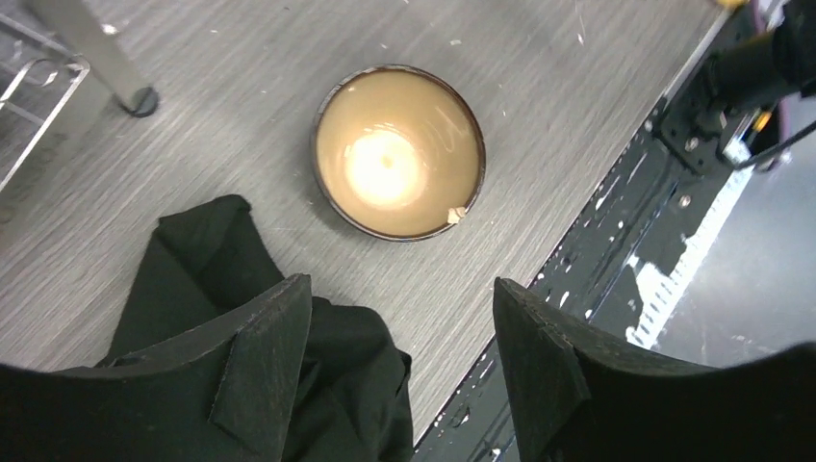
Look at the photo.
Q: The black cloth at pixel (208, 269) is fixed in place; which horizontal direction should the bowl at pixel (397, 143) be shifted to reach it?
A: left
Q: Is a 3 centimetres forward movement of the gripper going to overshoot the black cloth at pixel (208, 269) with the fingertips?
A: no
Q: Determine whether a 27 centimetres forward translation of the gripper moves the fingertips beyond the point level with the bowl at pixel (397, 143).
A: yes
